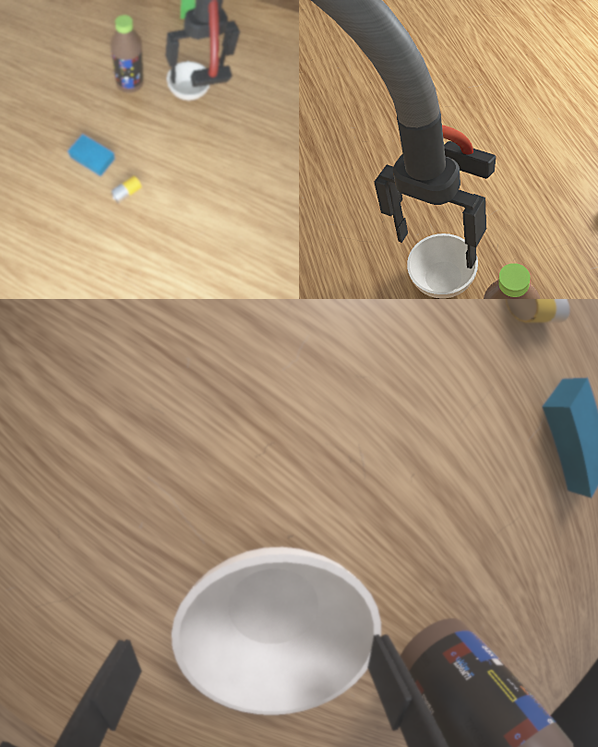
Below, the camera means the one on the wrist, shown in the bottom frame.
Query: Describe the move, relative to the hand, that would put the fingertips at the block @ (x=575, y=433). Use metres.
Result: To get to the block @ (x=575, y=433): 0.199 meters right, 0.102 meters up and 0.034 meters forward.
